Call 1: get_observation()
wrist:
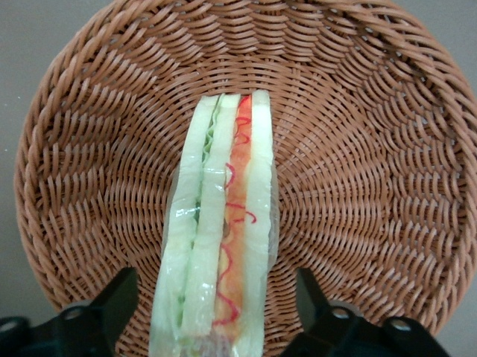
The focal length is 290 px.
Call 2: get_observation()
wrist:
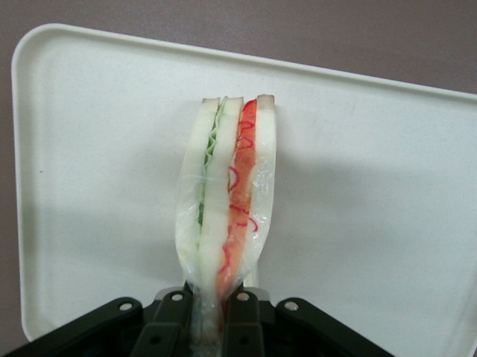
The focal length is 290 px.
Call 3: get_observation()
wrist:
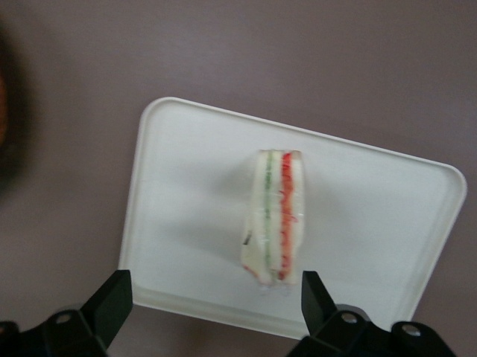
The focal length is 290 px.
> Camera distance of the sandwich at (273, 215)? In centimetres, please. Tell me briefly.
Around 24.6 centimeters.
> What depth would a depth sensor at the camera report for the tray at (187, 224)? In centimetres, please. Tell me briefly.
Close to 35.6 centimeters.
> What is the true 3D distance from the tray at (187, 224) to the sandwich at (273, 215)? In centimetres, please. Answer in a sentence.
That's roughly 14.6 centimeters.
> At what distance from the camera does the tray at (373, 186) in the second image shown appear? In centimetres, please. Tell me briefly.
Roughly 21.6 centimeters from the viewpoint.
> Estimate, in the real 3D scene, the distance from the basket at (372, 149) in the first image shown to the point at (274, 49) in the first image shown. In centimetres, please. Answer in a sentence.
I'd say 9.9 centimeters.
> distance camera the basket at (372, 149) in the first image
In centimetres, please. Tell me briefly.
Estimated at 20.9 centimeters.
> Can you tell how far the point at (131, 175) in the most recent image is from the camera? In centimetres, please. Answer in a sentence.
It's about 34.5 centimeters away.
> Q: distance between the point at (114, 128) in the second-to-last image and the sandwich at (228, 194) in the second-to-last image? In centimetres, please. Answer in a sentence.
They're about 12.7 centimeters apart.
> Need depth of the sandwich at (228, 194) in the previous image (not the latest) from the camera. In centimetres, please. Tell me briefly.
12.7 centimeters.
